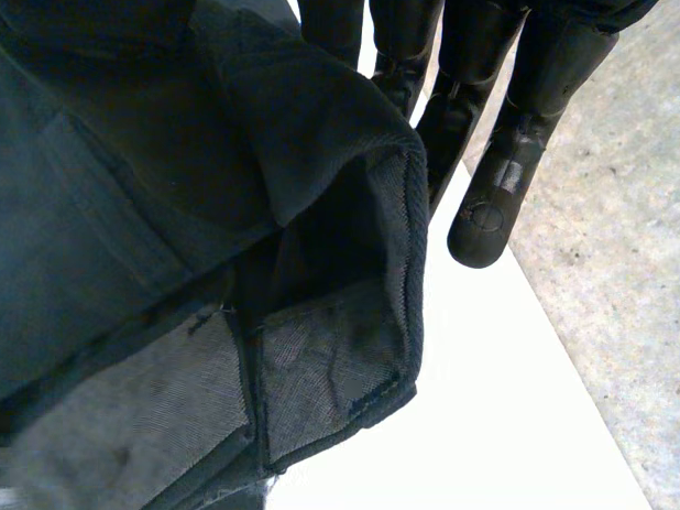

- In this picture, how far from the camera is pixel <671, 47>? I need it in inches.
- roughly 19.4 in
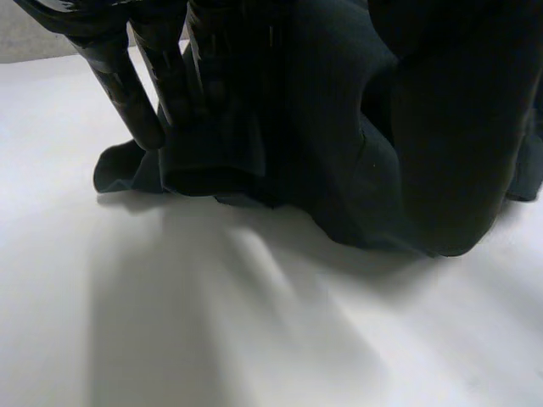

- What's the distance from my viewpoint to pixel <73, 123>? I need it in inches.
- roughly 18.1 in
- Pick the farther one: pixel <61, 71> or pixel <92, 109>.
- pixel <61, 71>
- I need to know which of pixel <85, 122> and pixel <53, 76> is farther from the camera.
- pixel <53, 76>
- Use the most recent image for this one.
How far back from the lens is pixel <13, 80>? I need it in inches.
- roughly 21.6 in
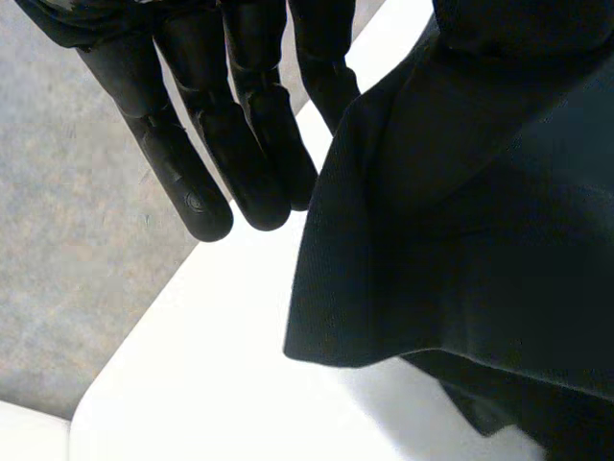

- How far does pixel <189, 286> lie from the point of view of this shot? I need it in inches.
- roughly 24.7 in
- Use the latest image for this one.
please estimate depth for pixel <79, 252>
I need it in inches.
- roughly 23.5 in
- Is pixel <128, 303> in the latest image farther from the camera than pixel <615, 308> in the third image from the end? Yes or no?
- yes
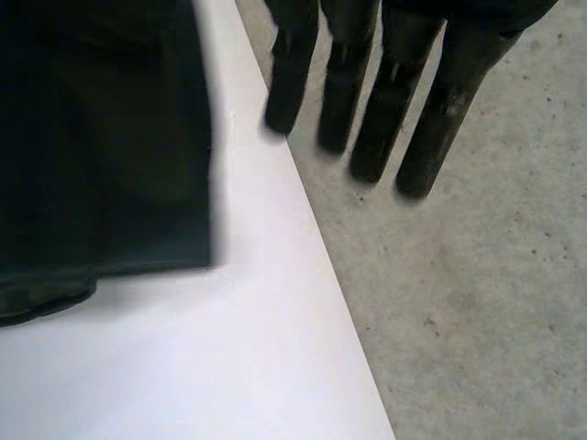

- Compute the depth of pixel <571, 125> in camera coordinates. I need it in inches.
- roughly 18.4 in
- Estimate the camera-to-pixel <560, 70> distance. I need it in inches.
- roughly 18.5 in
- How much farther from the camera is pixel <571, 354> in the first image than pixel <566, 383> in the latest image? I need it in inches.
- 4.4 in
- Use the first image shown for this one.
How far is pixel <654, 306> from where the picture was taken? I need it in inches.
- roughly 21.0 in
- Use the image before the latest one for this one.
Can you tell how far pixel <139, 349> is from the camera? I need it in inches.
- roughly 24.2 in
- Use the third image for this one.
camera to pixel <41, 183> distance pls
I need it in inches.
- roughly 21.8 in
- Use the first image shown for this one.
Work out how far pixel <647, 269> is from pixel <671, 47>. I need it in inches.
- roughly 10.2 in
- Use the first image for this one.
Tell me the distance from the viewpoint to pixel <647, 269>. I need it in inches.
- roughly 21.0 in
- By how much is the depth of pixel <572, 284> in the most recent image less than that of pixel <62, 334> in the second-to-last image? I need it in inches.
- 5.1 in
